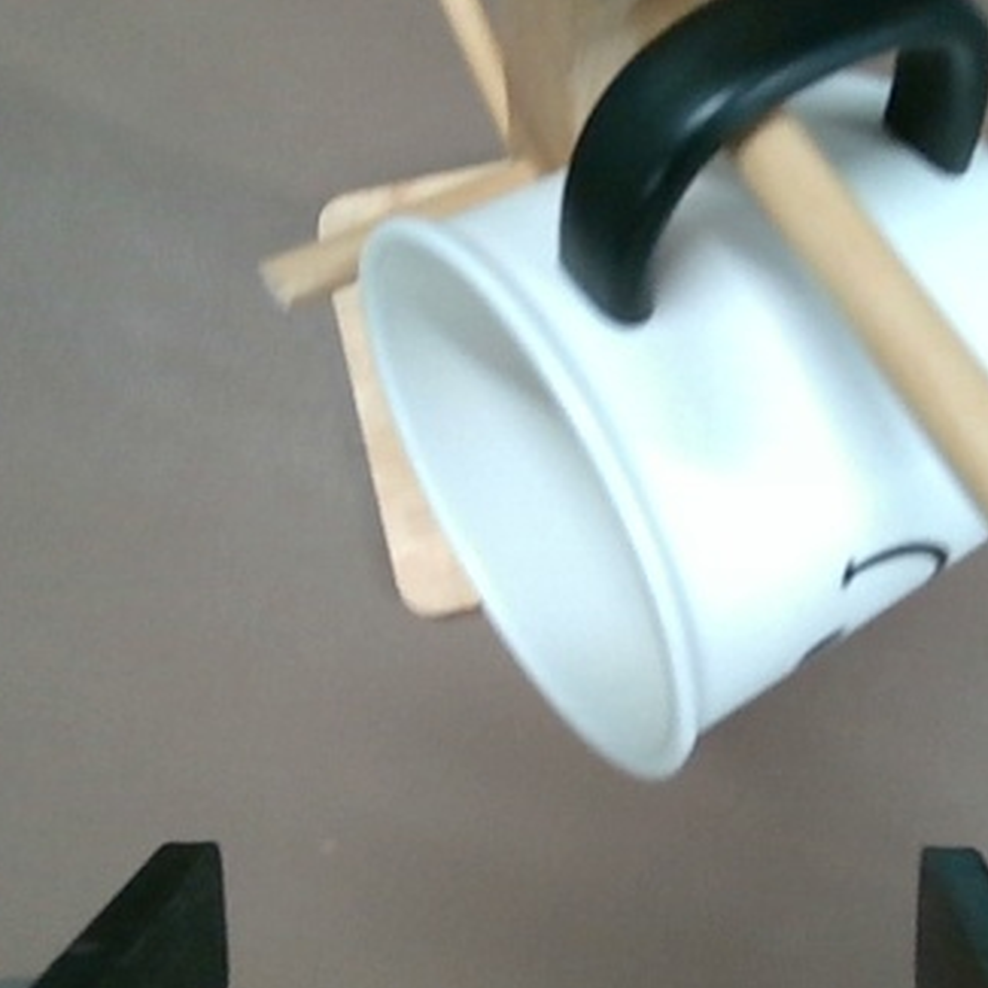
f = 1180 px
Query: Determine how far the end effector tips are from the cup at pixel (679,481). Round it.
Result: 6 cm
